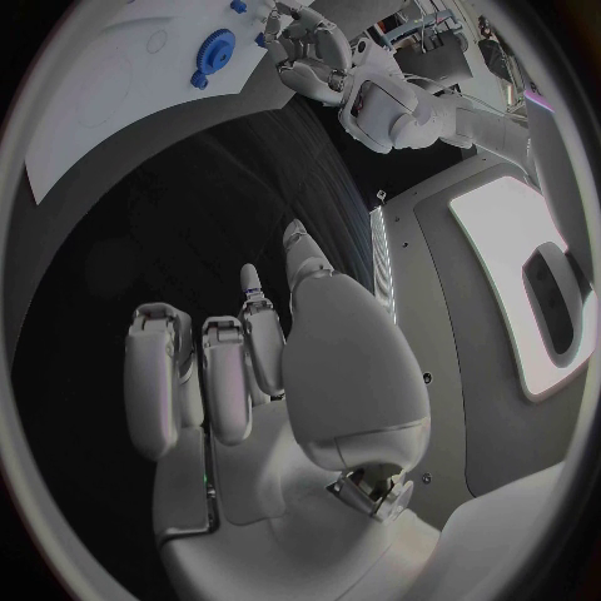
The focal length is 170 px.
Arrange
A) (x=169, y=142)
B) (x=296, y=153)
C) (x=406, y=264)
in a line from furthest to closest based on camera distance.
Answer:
(x=406, y=264), (x=296, y=153), (x=169, y=142)

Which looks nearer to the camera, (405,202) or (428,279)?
(428,279)

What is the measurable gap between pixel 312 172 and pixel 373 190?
74.92 inches

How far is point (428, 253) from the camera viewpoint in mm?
1525

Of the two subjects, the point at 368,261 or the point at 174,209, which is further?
the point at 368,261

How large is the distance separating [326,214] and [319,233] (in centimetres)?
23.6

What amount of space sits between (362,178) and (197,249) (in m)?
2.844

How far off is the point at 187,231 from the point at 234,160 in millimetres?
405

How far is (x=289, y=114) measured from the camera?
120.0cm

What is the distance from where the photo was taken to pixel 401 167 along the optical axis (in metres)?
2.044

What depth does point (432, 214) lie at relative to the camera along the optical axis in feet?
5.447

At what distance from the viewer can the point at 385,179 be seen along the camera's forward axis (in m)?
2.311

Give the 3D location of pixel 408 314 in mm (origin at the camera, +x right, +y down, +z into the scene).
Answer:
(1112, 118, 1443)

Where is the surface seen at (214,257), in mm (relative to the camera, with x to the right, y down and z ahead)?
(-288, -122, 550)

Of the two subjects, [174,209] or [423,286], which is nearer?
[174,209]

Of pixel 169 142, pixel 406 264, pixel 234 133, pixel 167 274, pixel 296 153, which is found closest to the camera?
pixel 169 142

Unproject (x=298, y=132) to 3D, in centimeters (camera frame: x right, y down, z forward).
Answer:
(2.4, -122.2, 124.4)

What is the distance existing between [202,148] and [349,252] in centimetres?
129.8

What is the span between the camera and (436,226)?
1561 mm

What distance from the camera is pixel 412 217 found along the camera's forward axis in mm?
1935

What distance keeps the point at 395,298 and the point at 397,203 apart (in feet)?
5.112

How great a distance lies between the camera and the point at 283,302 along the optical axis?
2.465ft

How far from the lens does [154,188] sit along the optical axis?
39.4cm
